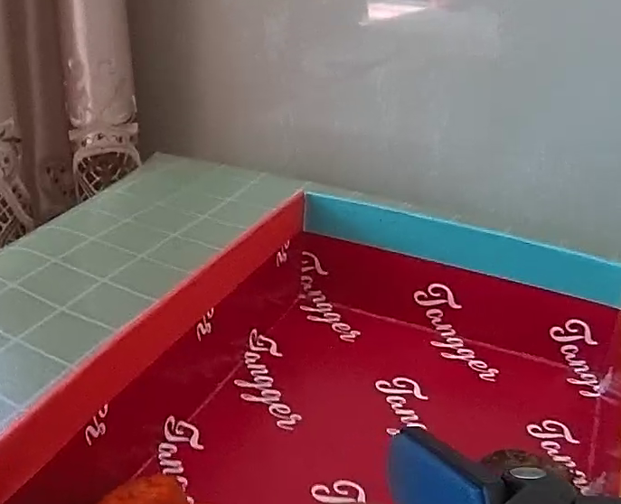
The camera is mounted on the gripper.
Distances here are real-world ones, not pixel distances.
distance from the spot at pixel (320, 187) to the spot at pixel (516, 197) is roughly 5.8 inches
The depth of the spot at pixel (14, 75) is 19.5 inches.
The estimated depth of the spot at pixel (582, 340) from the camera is 11.7 inches.
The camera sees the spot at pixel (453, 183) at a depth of 19.7 inches.
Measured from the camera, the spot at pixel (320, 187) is 19.9 inches away.
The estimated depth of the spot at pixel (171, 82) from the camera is 22.6 inches.
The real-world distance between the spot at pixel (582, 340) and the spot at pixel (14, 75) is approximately 17.9 inches.
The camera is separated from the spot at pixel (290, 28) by 20.0 inches.
